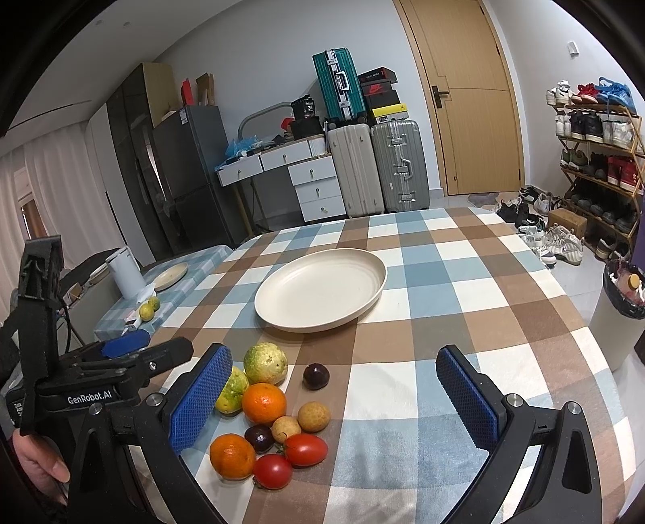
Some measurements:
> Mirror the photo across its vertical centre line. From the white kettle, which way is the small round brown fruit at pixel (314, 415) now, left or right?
Left.
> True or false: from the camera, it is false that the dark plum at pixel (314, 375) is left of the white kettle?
True.
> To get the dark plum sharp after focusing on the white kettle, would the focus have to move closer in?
Yes.
